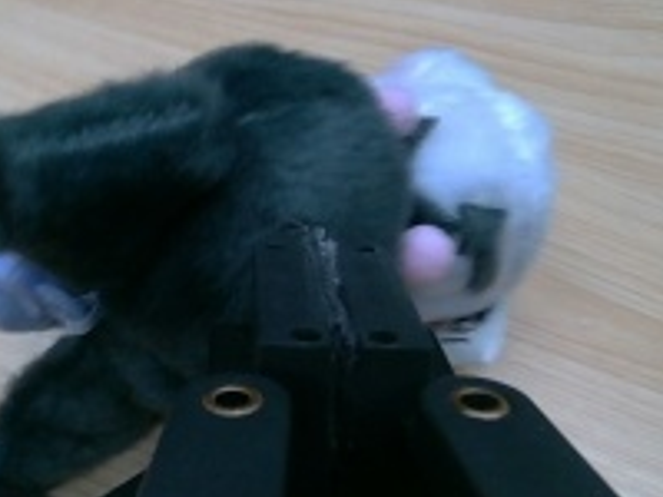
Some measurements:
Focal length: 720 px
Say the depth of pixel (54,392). 4.7in
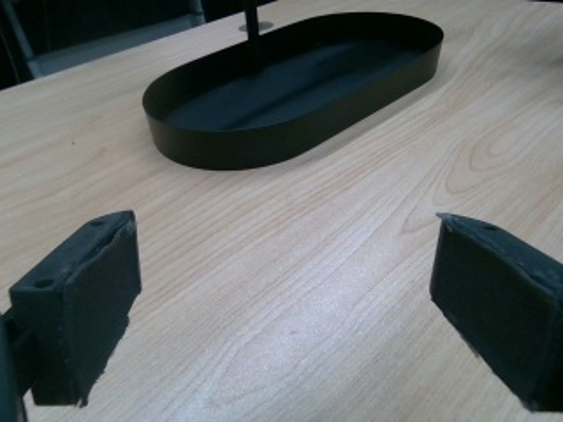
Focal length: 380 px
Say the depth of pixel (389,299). 7.0in
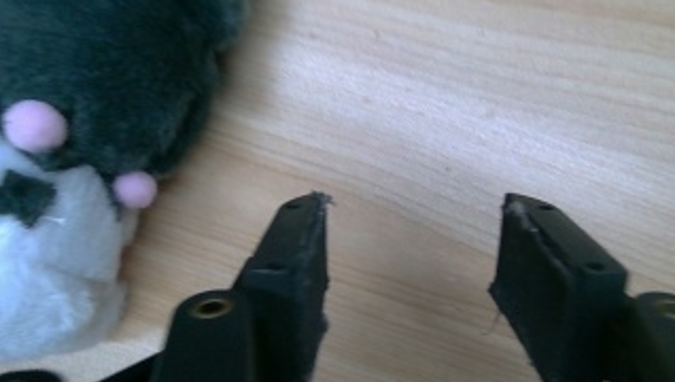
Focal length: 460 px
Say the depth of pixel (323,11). 5.9in
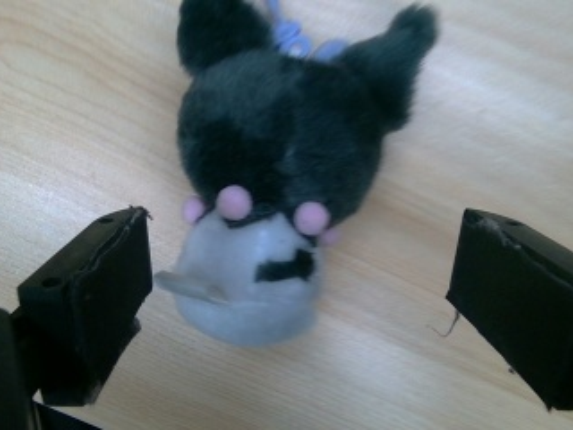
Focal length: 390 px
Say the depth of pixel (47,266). 2.7in
